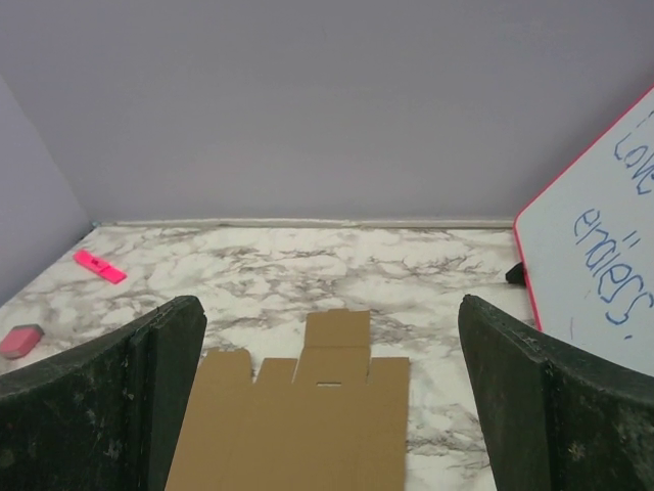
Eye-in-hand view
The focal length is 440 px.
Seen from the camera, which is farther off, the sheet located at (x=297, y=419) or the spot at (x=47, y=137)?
the spot at (x=47, y=137)
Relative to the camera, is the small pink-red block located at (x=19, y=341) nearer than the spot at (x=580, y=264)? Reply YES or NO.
NO
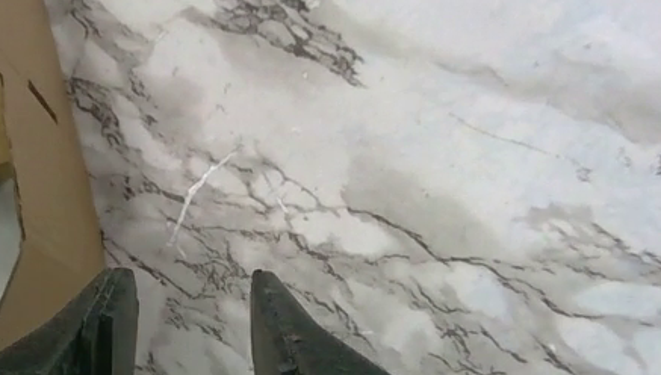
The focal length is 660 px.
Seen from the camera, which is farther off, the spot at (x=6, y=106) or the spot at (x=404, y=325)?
the spot at (x=404, y=325)
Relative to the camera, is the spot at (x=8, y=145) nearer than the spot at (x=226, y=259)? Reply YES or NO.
YES
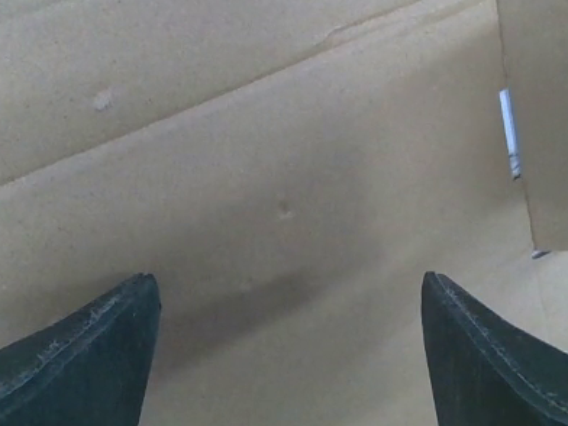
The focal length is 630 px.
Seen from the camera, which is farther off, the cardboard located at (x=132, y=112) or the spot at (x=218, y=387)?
the spot at (x=218, y=387)
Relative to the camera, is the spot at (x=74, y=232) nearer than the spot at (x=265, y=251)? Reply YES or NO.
YES
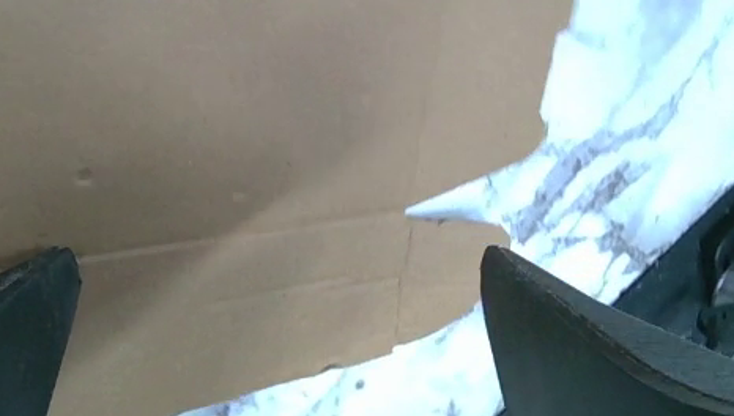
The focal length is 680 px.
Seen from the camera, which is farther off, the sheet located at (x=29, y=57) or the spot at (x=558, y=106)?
the spot at (x=558, y=106)
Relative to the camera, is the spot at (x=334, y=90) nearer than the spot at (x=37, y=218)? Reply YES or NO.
NO
